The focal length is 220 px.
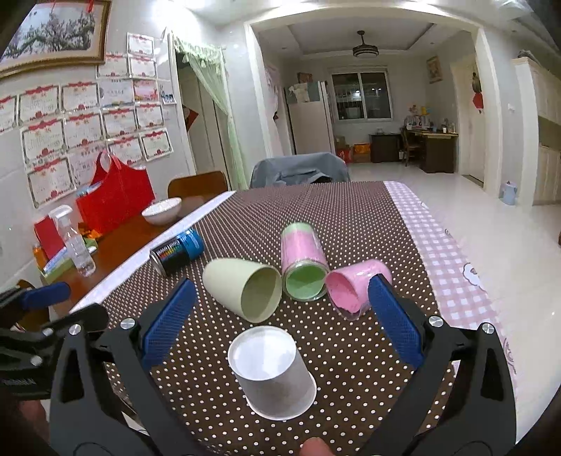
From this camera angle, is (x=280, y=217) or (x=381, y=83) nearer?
(x=280, y=217)

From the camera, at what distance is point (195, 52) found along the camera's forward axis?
1492 mm

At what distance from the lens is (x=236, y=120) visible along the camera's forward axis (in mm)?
2313

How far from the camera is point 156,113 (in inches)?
48.49

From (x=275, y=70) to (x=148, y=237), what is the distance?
3.428m

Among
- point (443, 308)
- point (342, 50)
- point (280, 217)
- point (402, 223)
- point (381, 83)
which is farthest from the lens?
point (381, 83)

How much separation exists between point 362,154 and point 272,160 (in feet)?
12.992

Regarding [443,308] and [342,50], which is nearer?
[443,308]

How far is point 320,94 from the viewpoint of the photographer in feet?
10.821

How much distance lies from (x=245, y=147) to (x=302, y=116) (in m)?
1.674

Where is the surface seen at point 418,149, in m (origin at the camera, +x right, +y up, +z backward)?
(2.635, 1.289, -3.416)

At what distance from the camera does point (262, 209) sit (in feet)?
2.171

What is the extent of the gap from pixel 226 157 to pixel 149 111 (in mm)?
1321

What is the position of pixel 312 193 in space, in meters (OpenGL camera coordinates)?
(0.108, 0.082, -0.732)

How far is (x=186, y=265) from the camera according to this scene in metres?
0.430

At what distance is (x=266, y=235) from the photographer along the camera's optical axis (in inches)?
19.84

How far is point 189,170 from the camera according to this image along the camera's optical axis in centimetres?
163.4

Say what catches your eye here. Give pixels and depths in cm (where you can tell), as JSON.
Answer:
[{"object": "dotted brown tablecloth", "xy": [351, 225], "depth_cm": 47.8}, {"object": "pale green cup", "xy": [245, 288]}, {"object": "bowl", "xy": [162, 209]}, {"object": "white paper cup", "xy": [274, 372], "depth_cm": 12.0}, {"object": "pink cup", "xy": [354, 284], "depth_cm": 22.4}]
